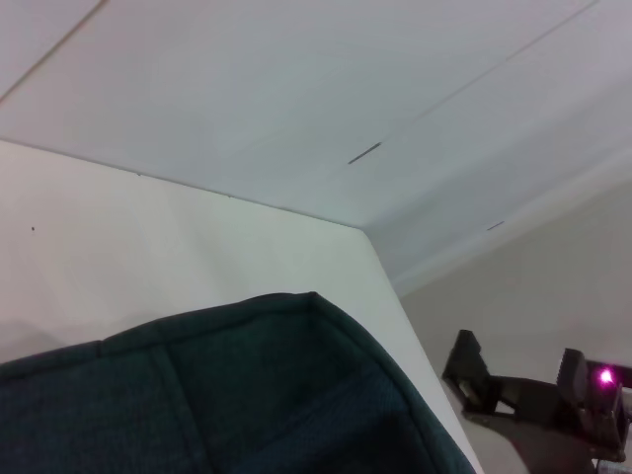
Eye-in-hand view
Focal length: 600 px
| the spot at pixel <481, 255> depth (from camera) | 150.4 cm. |
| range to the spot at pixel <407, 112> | 59.9 cm. |
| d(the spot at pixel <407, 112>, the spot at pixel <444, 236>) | 61.1 cm. |
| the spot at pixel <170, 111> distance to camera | 44.1 cm. |
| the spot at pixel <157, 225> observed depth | 48.8 cm. |
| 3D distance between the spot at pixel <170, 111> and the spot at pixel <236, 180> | 15.4 cm. |
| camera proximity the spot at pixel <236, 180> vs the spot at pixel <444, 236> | The spot at pixel <236, 180>. |
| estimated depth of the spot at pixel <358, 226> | 89.8 cm. |
